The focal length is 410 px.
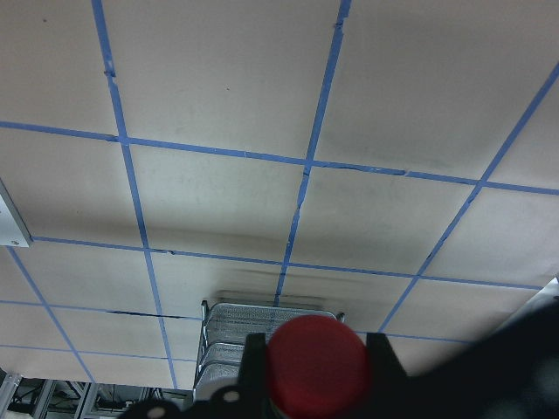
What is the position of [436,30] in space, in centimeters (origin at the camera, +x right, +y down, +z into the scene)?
(13.6, -16.2, 37.1)

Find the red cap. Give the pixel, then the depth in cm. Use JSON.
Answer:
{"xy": [314, 367], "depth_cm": 13.6}

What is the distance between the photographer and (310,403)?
13.0 cm

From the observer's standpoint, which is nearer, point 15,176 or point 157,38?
point 157,38

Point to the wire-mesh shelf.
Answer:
(262, 320)

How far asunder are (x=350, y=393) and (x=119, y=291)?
698 mm

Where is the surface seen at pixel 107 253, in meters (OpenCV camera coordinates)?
(-0.286, 0.072, 0.654)

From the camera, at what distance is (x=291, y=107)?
0.444 metres

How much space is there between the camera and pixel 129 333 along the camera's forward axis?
857 mm

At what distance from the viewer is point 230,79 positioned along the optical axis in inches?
16.55

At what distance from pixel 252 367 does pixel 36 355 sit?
3.415 feet

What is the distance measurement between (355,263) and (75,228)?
437 millimetres

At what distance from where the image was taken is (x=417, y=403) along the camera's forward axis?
106mm

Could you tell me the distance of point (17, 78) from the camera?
16.83 inches

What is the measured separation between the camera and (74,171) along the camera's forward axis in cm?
52.8

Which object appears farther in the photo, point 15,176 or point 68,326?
point 68,326

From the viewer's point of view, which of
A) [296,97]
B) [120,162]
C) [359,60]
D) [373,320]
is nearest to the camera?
[359,60]

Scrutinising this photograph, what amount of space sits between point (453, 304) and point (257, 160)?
0.499 m

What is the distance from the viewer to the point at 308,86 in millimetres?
423
